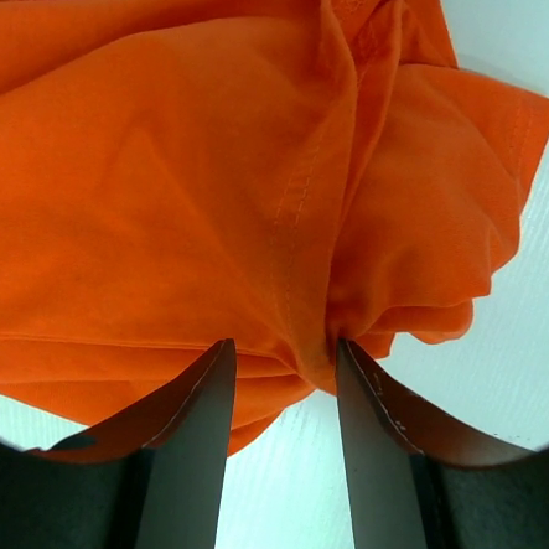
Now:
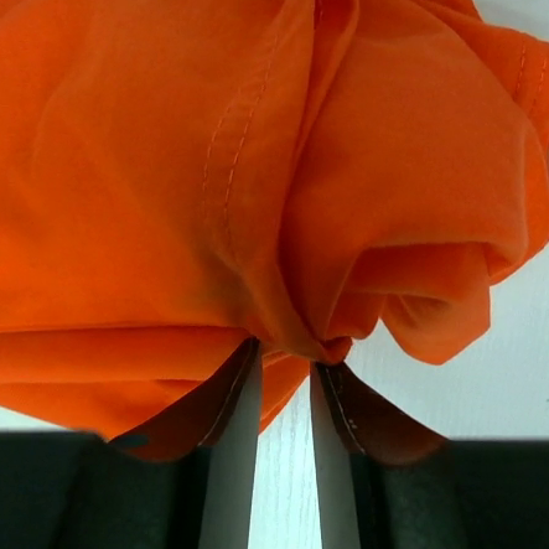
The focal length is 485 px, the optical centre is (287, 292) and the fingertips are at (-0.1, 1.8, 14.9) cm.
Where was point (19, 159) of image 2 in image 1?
[98, 179]
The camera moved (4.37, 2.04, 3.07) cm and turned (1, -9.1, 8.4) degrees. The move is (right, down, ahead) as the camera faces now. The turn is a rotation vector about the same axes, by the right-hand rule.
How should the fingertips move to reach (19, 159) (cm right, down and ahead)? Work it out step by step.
In image 1: (98, 179)
Lens distortion: small
With the camera's turn undone = (98, 179) rotated by (-1, 9.1, -8.4) degrees = (170, 215)
Parallax in x = 170 - 19 = 151 px
Pixels from centre = 170 - 287 = -117 px
Depth = (focal length * move right - pixels from centre * move ahead) / parallax = (485 * 4.37 - (-117) * 3.07) / 151 = (2119.45 - (-359.19)) / 151 = 2478.64 / 151 = 16.4 cm
Right of the camera ≈ -9.2 cm
Down from the camera ≈ -4.6 cm
Offset = (right, down, depth) - fingertips = (-9.2, -4.6, 16.4) - (-0.1, 1.8, 14.9) = (-9.1, -6.4, 1.5) cm
Is that point where the fingertips would close? no
